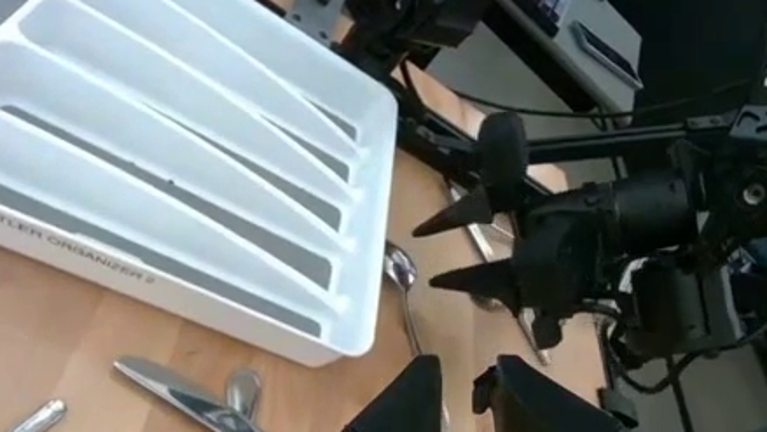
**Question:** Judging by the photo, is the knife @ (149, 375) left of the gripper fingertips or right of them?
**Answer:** left

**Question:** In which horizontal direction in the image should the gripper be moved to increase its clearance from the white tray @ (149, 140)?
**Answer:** right

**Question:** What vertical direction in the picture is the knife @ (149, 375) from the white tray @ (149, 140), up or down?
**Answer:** down

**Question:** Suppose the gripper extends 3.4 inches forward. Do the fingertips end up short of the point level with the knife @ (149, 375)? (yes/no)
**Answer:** yes

